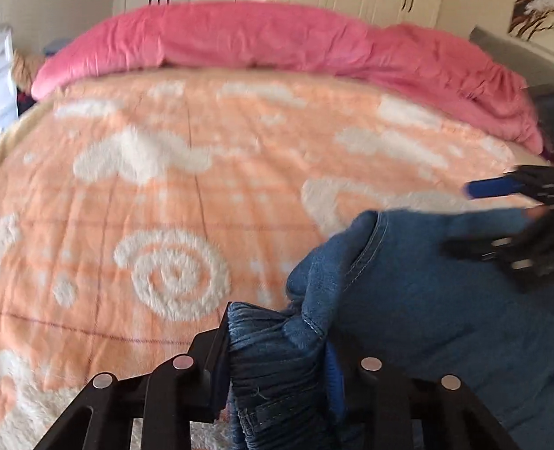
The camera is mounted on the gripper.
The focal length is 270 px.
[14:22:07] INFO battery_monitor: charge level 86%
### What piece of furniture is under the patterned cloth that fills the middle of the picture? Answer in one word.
Bed

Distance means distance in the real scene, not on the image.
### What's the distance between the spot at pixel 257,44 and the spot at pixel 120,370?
64.4 cm

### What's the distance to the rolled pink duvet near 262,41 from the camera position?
52.5 cm

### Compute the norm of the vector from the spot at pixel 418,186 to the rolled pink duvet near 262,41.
49.9 cm

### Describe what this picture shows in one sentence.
Black gripper jaws pinch a blue denim item on a bed with an orange and white patterned cover, with a bundle of pink fabric along the far side and part of another gripper at the right.

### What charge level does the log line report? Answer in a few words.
86%

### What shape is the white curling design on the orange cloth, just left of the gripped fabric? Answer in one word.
Spiral

